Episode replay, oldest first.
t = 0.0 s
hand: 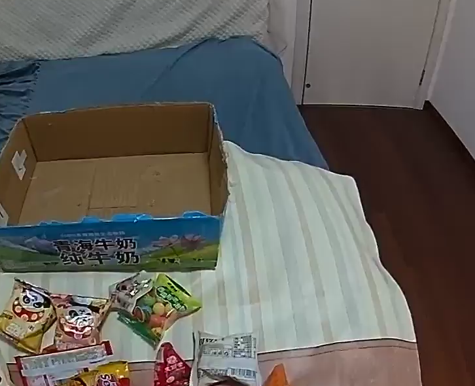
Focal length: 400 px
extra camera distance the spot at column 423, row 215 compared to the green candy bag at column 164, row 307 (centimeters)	121.2
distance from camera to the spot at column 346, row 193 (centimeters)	73.4
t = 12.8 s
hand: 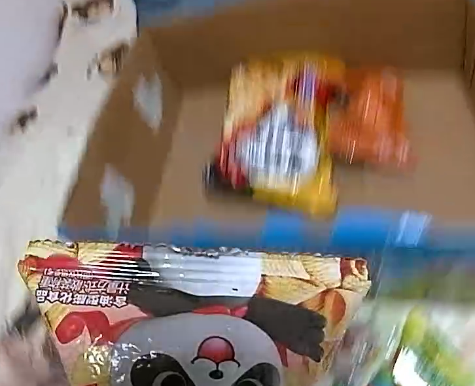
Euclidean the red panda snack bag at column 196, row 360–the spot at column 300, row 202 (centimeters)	26.2
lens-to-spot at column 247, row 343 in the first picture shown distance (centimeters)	47.8
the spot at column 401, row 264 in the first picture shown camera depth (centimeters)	152.6
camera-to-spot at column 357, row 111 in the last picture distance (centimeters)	32.7
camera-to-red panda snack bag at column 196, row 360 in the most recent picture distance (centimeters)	7.2
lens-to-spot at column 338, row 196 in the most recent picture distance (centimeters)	32.0
